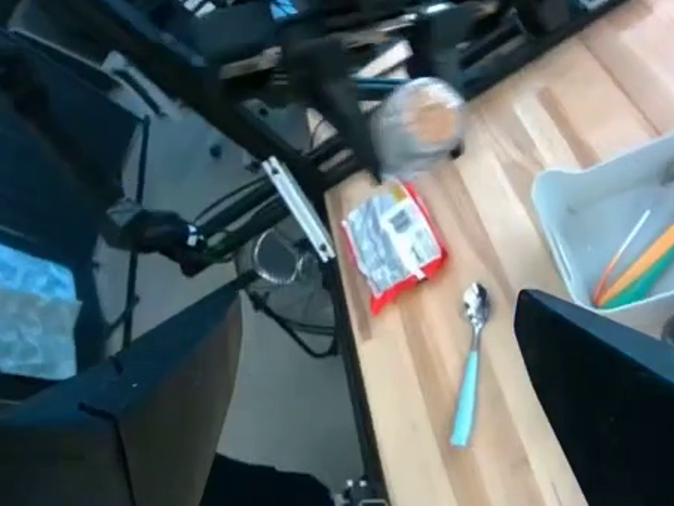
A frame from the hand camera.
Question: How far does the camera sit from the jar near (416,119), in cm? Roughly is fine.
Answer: 22 cm

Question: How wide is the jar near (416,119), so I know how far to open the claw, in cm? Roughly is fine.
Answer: 5 cm

